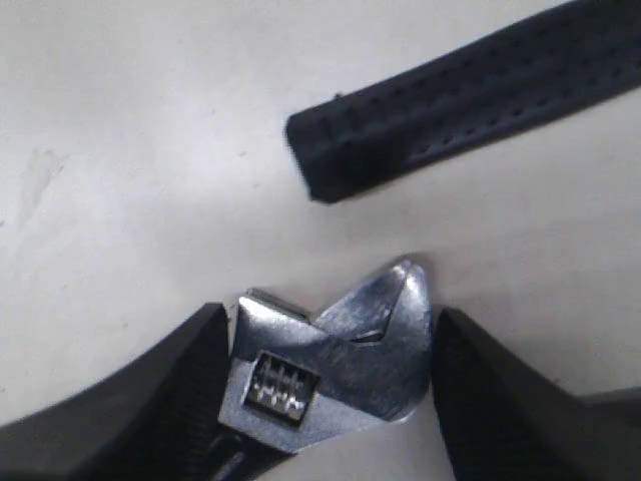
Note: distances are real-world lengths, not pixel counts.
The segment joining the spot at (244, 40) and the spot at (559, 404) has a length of 10.4 cm.
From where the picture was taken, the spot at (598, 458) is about 6.6 cm away.
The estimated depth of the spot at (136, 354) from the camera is 13.5 cm.
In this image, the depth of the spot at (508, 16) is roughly 11.8 cm.
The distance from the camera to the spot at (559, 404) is 8.0 cm.
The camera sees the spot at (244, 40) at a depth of 12.5 cm.
